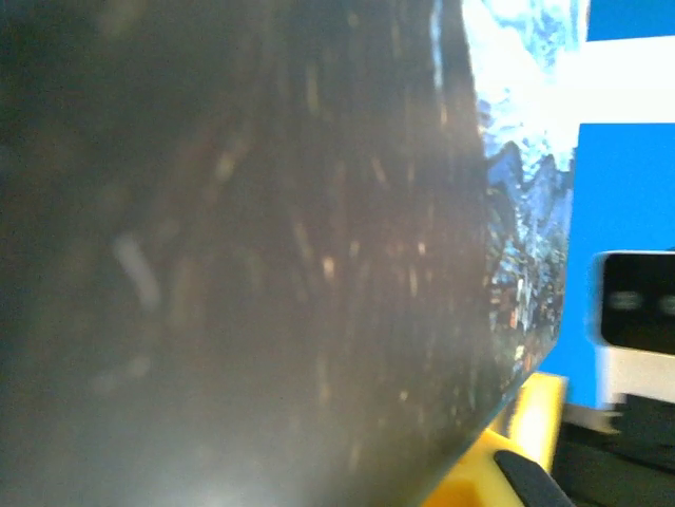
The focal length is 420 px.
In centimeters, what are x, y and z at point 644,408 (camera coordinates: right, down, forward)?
(12.1, 6.1, 16.1)

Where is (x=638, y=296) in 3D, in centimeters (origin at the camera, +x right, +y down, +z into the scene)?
(12.6, 1.8, 17.3)

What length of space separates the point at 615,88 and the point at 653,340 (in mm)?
518

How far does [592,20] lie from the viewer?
564 mm

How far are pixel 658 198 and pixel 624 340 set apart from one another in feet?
1.529

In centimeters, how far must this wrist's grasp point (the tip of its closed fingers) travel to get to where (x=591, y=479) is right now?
12.7

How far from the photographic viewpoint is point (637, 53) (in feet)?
1.779

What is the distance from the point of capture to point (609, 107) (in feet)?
1.803

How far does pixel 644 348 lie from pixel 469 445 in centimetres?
14.8

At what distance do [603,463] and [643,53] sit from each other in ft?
1.947

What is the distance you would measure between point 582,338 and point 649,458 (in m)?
0.444

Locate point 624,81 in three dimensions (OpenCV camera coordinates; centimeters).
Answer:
(38.1, -22.7, 54.5)

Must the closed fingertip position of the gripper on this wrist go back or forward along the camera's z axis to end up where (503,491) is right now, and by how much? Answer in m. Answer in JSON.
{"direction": "back", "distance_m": 0.040}

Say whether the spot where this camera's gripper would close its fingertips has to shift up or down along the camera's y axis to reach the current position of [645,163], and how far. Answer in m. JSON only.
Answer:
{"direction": "up", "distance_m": 0.151}

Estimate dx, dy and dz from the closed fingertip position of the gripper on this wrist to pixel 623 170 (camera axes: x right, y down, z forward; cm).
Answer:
(37.4, -14.3, 44.6)

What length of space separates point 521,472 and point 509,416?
0.262 ft

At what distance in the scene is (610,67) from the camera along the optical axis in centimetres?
55.2

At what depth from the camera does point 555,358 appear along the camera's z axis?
0.553 metres

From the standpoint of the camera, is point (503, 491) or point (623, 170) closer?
point (503, 491)

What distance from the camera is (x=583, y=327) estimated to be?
1.780 feet

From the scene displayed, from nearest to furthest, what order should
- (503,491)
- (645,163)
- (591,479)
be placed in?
(503,491), (591,479), (645,163)

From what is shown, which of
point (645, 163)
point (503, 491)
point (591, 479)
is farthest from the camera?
point (645, 163)

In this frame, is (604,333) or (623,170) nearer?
(604,333)

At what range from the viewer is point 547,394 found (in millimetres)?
156

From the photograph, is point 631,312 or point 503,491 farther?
point 631,312

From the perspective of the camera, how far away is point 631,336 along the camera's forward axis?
17.2cm

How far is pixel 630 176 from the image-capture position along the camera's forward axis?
536mm
